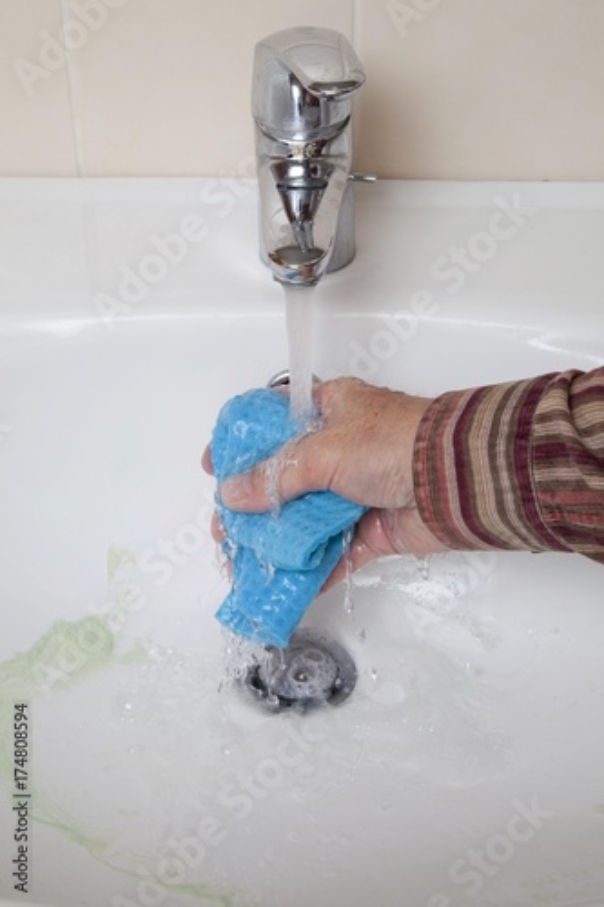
Between the chrome drain cover near [302, 673] and the chrome faucet near [305, 151], what's the distance, in cm? Return JSON.
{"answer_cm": 30.1}
So how far away from us is the wet blue cloth near [278, 536] in this picture, in cm? Return JSON.
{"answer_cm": 85.8}
How far does the chrome drain cover lie from the point of view of this shot, in cm? Return JSON.
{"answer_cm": 95.2}
Point [282, 610] from the wet blue cloth near [278, 536], distance, in cm? Return JSON.
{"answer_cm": 4.0}
What's the 3D distance point [17, 661] to point [269, 597], in cm? Return JSON.
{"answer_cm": 15.4}
I want to know how far point [104, 321] is from the camera. (in cm) Return JSON.
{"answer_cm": 96.6}
